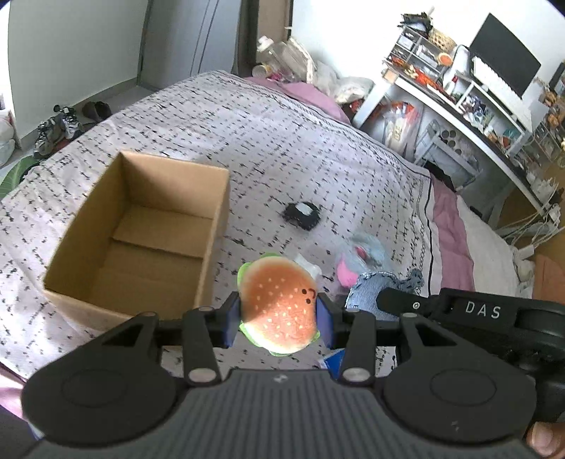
(1) Guess how far the bedspread at (283, 141) is from the lens. I need it in centimetres. Digits only.
Solution: 55.6
(2) How far back from the lens is the point at (279, 304)? I need it in centimetres. Digits only.
Solution: 13.2
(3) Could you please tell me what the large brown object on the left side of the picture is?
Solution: It is an open cardboard box.
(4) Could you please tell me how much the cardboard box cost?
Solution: Sorry, the photo can't show that.
(5) Depth reading at the cluttered desk at (476, 106)? I need it in centimetres. Digits only.
Solution: 75.8
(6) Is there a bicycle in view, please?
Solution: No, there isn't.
